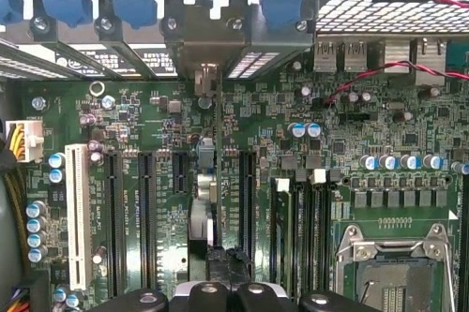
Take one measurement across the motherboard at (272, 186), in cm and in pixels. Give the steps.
Real size ≈ 27.4 cm
Edge pixels: (27, 176), (464, 194)
Size in pixels = sqrt((464 - 27)^2 + (194 - 176)^2) = 437 px
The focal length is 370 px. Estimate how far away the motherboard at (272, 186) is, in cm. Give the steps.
Depth = focal length * real size / size in pixels = 370 * 27.4 / 437 = 23.2 cm
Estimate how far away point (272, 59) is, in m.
0.15
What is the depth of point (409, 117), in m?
0.23
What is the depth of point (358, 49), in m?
0.21
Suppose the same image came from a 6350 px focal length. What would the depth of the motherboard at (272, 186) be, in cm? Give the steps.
Depth = focal length * real size / size in pixels = 6350 * 27.4 / 437 = 398.1 cm
